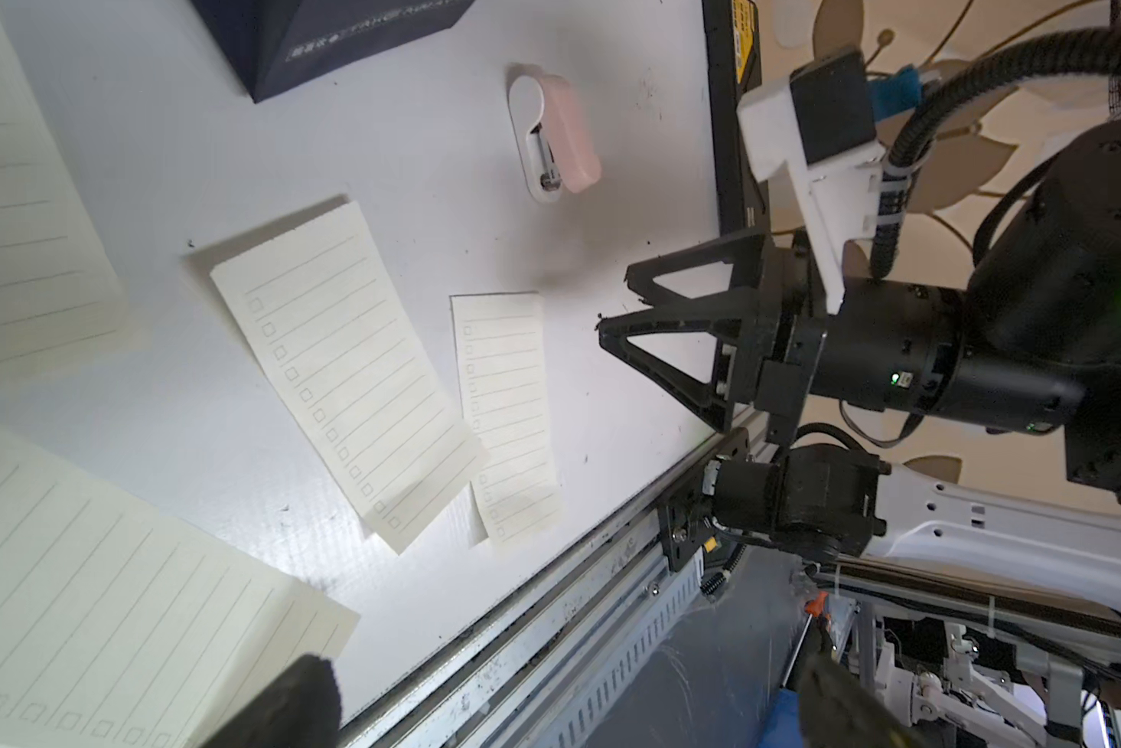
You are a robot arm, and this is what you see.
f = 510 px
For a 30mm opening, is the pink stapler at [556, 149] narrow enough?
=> no
